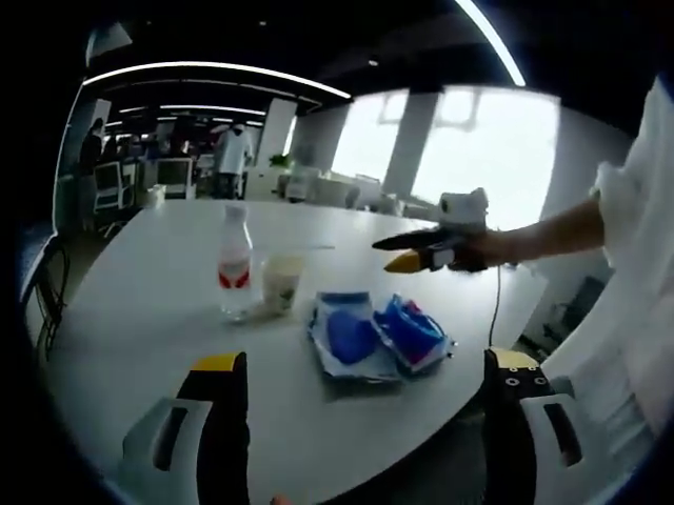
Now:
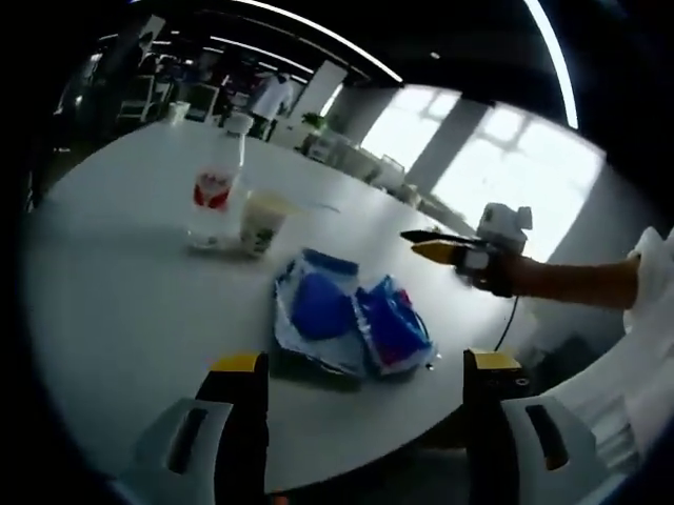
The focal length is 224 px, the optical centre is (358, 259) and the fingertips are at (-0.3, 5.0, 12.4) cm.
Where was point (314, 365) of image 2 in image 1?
[360, 381]
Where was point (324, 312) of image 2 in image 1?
[354, 339]
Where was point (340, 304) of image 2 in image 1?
[364, 329]
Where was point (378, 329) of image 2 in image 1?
[399, 340]
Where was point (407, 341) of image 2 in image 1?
[424, 342]
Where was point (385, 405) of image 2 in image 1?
[422, 397]
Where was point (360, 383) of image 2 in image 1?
[398, 385]
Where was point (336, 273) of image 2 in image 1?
[352, 304]
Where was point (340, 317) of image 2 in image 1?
[367, 339]
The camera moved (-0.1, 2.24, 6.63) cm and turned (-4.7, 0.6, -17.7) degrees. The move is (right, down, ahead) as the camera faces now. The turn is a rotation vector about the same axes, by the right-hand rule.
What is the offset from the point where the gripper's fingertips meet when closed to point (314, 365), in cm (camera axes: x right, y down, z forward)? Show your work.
Match in image 1: (360, 381)
Lens distortion: too large to triangulate
Depth ≈ 21.6 cm
Right of the camera ≈ -4.7 cm
Down from the camera ≈ 11.3 cm
Offset = (right, down, depth) - fingertips = (-4.7, 11.3, 21.6) - (-0.3, 5.0, 12.4) = (-4.4, 6.3, 9.2) cm
Between the fingers? no
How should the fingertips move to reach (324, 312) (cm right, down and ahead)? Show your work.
Match in image 1: (354, 339)
Lens distortion: small
Without the rotation = (354, 339) rotated by (4.7, -0.6, 17.7) degrees = (331, 314)
Disparity in x = 331 - 324 = 7 px, too small to triangulate
Depth ≈ 27.4 cm
Right of the camera ≈ -4.2 cm
Down from the camera ≈ 6.7 cm
Offset = (right, down, depth) - fingertips = (-4.2, 6.7, 27.4) - (-0.3, 5.0, 12.4) = (-3.9, 1.7, 15.0) cm
Between the fingers? no
